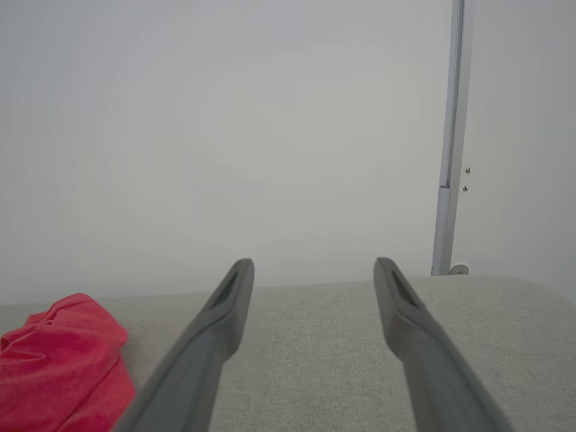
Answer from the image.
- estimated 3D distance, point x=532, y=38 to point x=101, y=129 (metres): 0.792
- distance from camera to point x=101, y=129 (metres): 0.545
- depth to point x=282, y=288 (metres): 0.463
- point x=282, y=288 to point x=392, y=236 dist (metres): 0.266
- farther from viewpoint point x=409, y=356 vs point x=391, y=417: point x=391, y=417
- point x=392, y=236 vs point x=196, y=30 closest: point x=196, y=30
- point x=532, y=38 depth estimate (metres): 0.490
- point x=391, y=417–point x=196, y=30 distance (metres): 0.584
